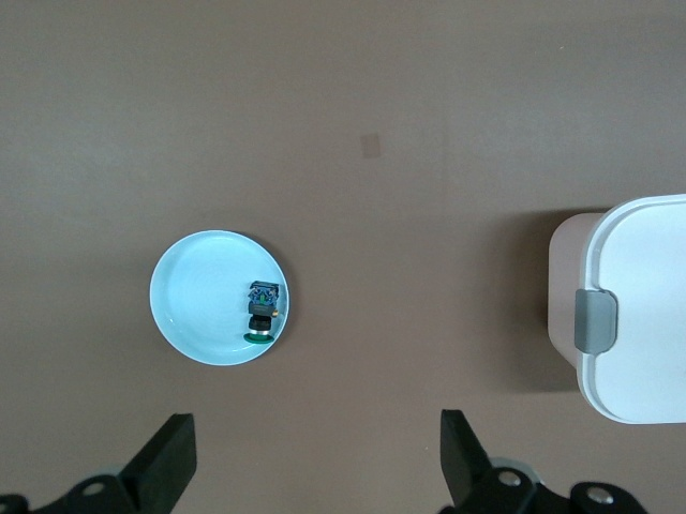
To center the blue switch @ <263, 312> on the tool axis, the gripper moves 9.8 centimeters to the left and 3.6 centimeters down.
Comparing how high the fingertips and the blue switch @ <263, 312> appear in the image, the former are lower.
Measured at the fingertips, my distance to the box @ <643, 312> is 38.7 centimeters.
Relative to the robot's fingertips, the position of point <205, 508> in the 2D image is lower.
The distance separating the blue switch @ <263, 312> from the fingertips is 38.7 centimeters.
